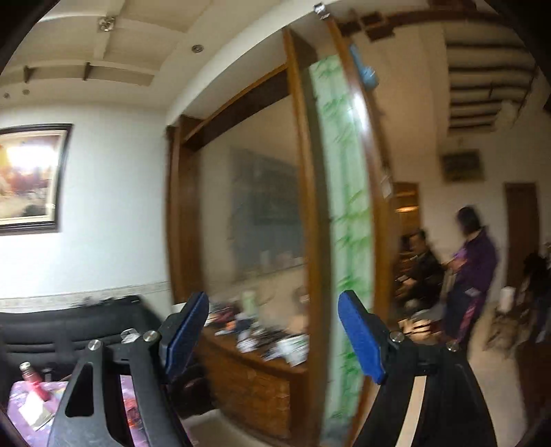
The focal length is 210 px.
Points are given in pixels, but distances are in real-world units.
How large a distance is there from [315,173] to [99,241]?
1.877m

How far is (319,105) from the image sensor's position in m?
0.763

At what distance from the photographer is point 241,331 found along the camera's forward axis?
1.136 m

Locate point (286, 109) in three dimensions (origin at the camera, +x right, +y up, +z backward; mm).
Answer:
(81, 733, -1050)

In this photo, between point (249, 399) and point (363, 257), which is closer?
point (363, 257)

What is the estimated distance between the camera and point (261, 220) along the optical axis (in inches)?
49.44

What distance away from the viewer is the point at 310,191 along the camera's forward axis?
734 mm

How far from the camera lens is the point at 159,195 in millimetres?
1916

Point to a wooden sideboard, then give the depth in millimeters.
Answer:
(255,371), 923 millimeters

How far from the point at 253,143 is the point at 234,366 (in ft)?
4.481

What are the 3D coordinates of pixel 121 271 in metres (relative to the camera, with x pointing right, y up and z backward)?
(-1.417, -0.318, -1.594)

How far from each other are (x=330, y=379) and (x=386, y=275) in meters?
0.596

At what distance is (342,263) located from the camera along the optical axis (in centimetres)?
76.5

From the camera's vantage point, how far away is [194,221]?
5.519 ft

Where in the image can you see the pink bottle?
(34, 382)

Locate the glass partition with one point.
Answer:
(269,213)

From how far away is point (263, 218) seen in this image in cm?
124.1

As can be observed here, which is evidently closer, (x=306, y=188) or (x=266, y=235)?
(x=306, y=188)

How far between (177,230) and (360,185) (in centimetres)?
139.7

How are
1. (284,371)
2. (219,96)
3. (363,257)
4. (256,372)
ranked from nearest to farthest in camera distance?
1. (363,257)
2. (284,371)
3. (256,372)
4. (219,96)
